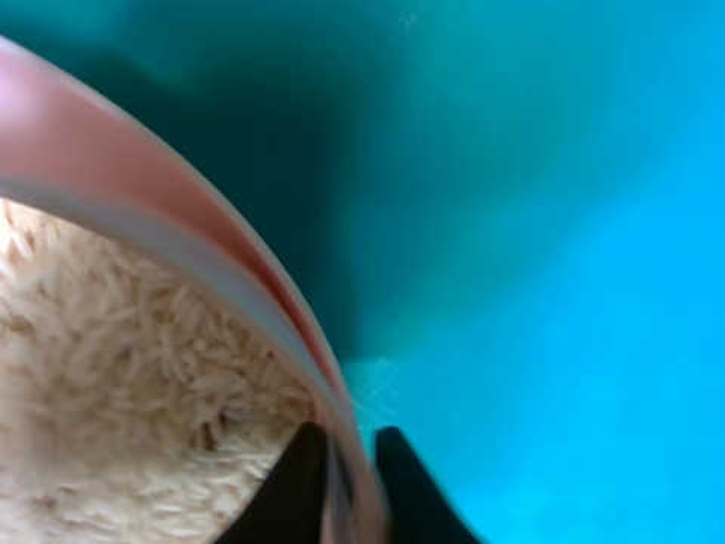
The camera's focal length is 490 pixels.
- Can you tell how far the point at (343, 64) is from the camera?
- 89 millimetres
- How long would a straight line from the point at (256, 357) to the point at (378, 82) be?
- 58 millimetres
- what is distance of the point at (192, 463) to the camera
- 104 millimetres
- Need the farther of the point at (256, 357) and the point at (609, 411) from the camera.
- the point at (609, 411)
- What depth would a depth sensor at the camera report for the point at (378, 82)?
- 91 millimetres
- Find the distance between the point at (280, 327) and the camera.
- 94 millimetres
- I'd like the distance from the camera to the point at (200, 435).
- 102 millimetres
